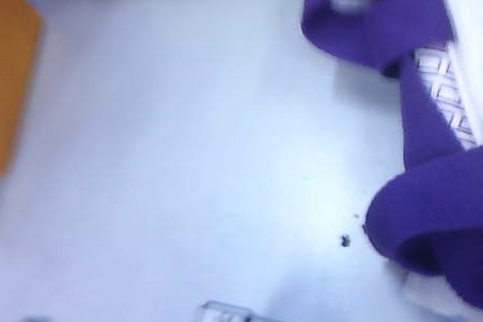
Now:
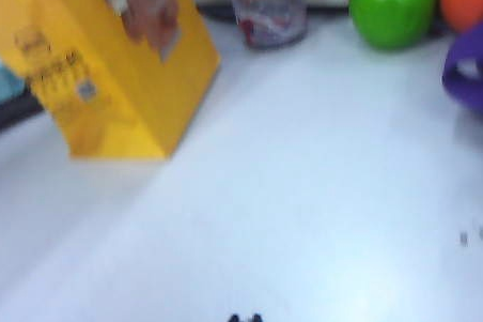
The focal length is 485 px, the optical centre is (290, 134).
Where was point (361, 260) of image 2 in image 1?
[232, 289]
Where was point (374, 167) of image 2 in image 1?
[243, 149]
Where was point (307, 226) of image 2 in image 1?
[170, 250]
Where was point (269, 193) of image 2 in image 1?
[125, 208]
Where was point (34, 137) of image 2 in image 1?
out of view
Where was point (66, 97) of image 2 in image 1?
out of view
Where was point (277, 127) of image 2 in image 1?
[129, 106]
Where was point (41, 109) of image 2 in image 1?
out of view
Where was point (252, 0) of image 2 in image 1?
out of view
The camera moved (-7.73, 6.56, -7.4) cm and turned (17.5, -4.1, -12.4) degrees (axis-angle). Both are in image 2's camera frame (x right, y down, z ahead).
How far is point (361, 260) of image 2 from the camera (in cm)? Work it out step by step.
Match in image 1: (232, 289)
Lens distortion: small
Corrected for the turn = (232, 289) rotated by (-17.5, 4.1, 12.4) degrees = (206, 457)
Parallax in y = 457 - 260 = 197 px
Pixels from centre = 457 - 134 = 323 px
Depth = (focal length × move down - pixels from centre × move ahead) / parallax = (485 × 6.56 - 323 × (-7.4)) / 197 = (3181.6 - (-2390.2)) / 197 = 5571.8 / 197 = 28.3 cm
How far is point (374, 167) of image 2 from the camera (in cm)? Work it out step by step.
Match in image 1: (243, 149)
Lens distortion: small
Corrected for the turn = (243, 149) rotated by (-17.5, 4.1, 12.4) degrees = (257, 294)
Parallax in y = 294 - 167 = 127 px
Pixels from centre = 294 - 134 = 160 px
Depth = (focal length × move down - pixels from centre × move ahead) / parallax = (485 × 6.56 - 160 × (-7.4)) / 127 = (3181.6 - (-1184)) / 127 = 4365.6 / 127 = 34.4 cm
